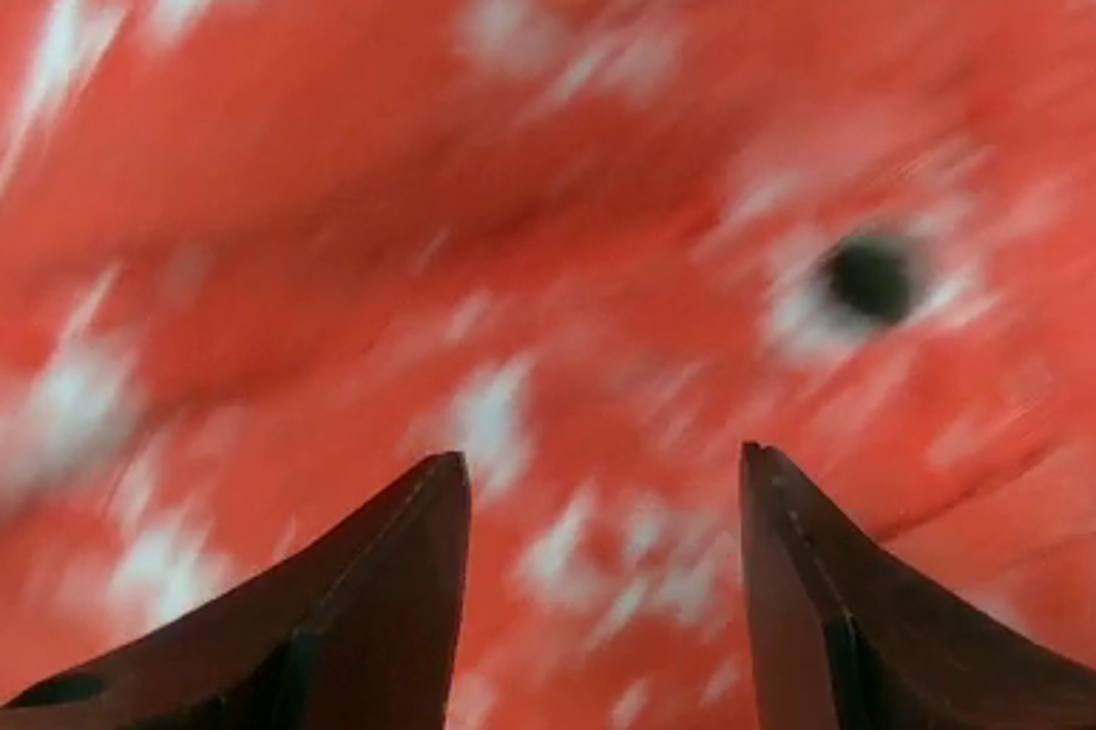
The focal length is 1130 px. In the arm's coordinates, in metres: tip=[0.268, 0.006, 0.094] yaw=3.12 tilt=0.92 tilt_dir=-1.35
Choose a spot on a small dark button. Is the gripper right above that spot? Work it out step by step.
Small dark button: pixel (873, 271)
Going straight down, the gripper lands at: (714, 441)
Gap right in the image ≈ 0.029 m
Gap up in the image ≈ 0.031 m
Image right, in the arm's axes = (cos(yaw), sin(yaw)) = (cos(3.12), sin(3.12)) = (-1.000, 0.022)
Image up, in the arm's axes = (-sin(yaw), cos(yaw)) = (-0.022, -1.000)
Move = gap right × image right + gap up × image up = 0.029 × (-1.000, 0.022) + 0.031 × (-0.022, -1.000) = (-0.030, -0.030) m
Goal = tip + move = (0.268, 0.006) + (-0.030, -0.030) = (0.238, -0.024) m
Length of the move = √((-0.030)² + (-0.030)²) = 0.042 m
Lined up (within 0.02 m)? 0.042 ≥ 0.02, so no
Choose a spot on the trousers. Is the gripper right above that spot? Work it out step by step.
Trousers: pixel (438, 69)
Going straight down, the gripper lands at: (714, 441)
Gap right in the image ≈ -0.055 m
Gap up in the image ≈ 0.073 m
Image right, in the arm's axes = (cos(yaw), sin(yaw)) = (cos(3.12), sin(3.12)) = (-1.000, 0.022)
Image up, in the arm's axes = (-sin(yaw), cos(yaw)) = (-0.022, -1.000)
Move = gap right × image right + gap up × image up = -0.055 × (-1.000, 0.022) + 0.073 × (-0.022, -1.000) = (0.053, -0.074) m
Goal = tip + move = (0.268, 0.006) + (0.053, -0.074) = (0.321, -0.068) m
Length of the move = √(0.053² + (-0.074)²) = 0.091 m
Lined up (within 0.02 m)? 0.091 ≥ 0.02, so no
